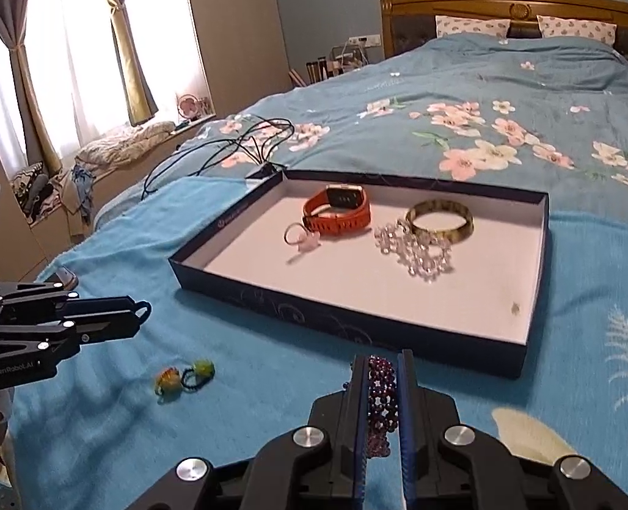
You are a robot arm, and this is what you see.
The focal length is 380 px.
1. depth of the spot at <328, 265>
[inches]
12.5
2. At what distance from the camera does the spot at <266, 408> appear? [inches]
8.5
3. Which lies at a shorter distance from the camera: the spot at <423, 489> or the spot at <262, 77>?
spot at <423, 489>
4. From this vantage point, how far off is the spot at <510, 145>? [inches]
23.5
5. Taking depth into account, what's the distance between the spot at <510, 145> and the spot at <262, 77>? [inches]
99.8
